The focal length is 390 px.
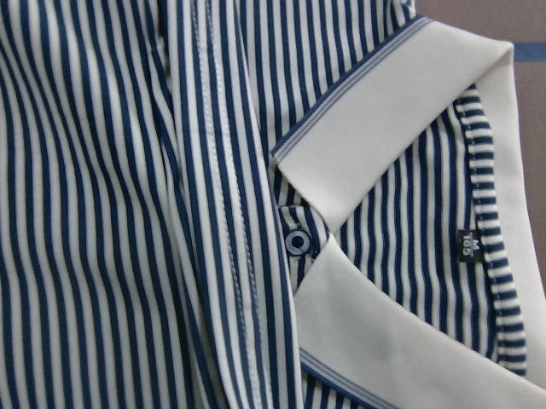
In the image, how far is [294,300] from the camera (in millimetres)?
158

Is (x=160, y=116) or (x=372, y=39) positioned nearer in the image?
(x=160, y=116)

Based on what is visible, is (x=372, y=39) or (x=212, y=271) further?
(x=372, y=39)

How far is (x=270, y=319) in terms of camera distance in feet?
0.50

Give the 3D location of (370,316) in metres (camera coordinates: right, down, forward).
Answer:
(0.040, 0.046, 0.161)

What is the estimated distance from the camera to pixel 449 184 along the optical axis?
6.76 inches

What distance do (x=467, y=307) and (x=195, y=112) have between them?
5.44 inches

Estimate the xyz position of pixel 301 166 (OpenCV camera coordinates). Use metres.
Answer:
(0.011, -0.015, 0.162)

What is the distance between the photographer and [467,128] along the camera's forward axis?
17.2 centimetres

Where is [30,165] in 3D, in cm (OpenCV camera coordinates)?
(-9.4, -1.5, 15.2)

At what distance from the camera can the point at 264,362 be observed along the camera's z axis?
0.15 meters

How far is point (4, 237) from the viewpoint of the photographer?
0.15 m

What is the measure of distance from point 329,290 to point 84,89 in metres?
0.12

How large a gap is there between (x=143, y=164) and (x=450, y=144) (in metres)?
0.13

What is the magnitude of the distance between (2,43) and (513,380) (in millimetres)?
242

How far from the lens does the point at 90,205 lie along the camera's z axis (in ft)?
0.50

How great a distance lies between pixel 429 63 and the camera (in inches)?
6.66

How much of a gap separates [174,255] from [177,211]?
0.02 metres

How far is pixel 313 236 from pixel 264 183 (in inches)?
1.16

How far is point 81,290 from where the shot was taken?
0.490 feet
